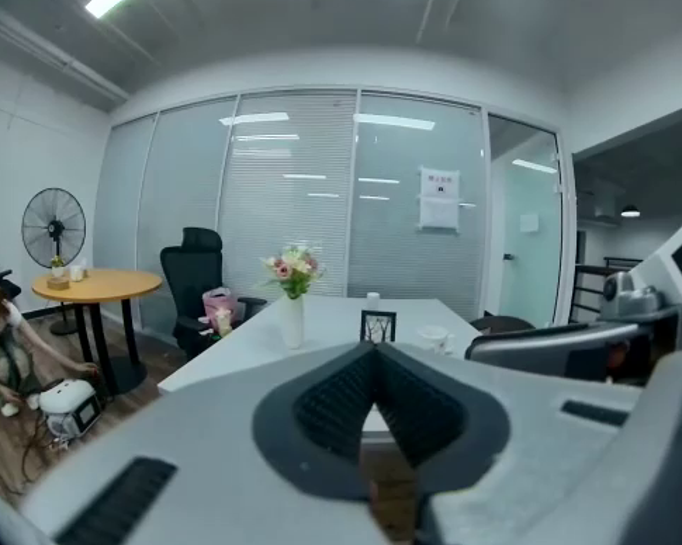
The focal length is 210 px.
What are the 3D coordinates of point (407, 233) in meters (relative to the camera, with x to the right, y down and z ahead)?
(0.489, -0.283, 1.504)

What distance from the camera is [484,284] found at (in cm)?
150.4

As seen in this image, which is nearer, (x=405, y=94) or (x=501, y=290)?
(x=405, y=94)

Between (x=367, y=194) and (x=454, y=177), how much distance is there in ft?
2.373

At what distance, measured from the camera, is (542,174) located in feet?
4.928

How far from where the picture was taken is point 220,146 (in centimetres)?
155.9

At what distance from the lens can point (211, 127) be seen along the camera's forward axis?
154.2cm

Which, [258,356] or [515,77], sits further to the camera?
[515,77]

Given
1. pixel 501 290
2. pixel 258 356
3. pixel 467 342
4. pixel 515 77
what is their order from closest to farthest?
pixel 258 356 → pixel 467 342 → pixel 515 77 → pixel 501 290

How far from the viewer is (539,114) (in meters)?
1.208

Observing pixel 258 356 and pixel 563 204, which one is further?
pixel 563 204

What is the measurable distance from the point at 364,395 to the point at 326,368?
3.5 centimetres

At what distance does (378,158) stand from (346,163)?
25.4 centimetres

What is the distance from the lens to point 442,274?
152.5 centimetres

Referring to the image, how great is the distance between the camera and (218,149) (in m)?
1.563

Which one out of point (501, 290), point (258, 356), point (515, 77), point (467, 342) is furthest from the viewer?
point (501, 290)

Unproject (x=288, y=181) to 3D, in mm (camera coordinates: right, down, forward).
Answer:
(-417, -683, 1537)

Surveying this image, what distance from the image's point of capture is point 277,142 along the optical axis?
150.4 cm

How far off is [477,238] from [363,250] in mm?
929

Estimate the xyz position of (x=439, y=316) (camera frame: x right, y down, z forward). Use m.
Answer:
(0.491, 0.239, 1.009)

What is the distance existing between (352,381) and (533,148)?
283.2 centimetres

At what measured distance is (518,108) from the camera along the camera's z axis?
1.233 metres

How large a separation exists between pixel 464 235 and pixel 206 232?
1.954m
